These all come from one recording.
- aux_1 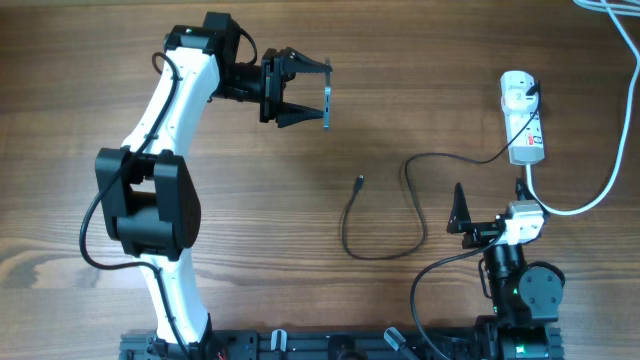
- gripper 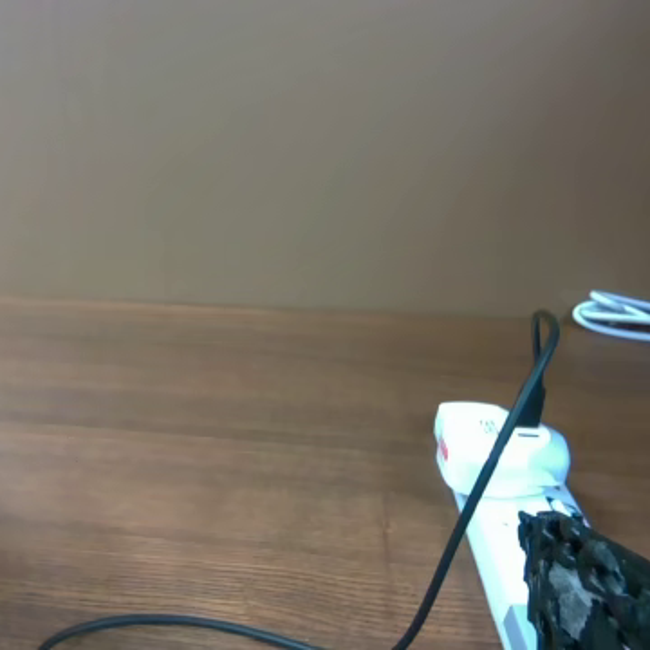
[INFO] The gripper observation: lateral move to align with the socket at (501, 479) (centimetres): 14 right
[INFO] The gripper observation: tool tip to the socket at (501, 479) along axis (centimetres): 20
